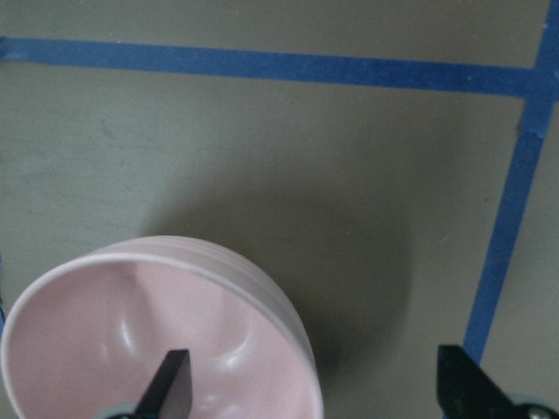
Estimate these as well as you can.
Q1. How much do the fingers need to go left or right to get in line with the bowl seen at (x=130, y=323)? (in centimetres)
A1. Looks like 8.6cm to the left.

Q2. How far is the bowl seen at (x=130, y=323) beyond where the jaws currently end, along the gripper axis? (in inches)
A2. Close to 1.5in.

